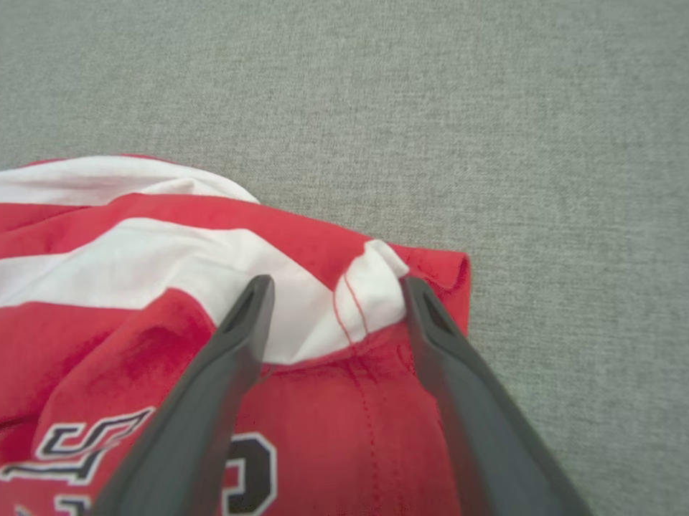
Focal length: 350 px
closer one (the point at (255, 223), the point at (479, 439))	the point at (479, 439)
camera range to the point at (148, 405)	8.9 cm
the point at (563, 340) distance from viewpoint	11.4 cm
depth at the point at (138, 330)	9.0 cm
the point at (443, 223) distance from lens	12.9 cm
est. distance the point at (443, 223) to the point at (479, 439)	8.0 cm
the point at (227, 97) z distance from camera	16.1 cm
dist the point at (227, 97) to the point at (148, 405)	13.5 cm
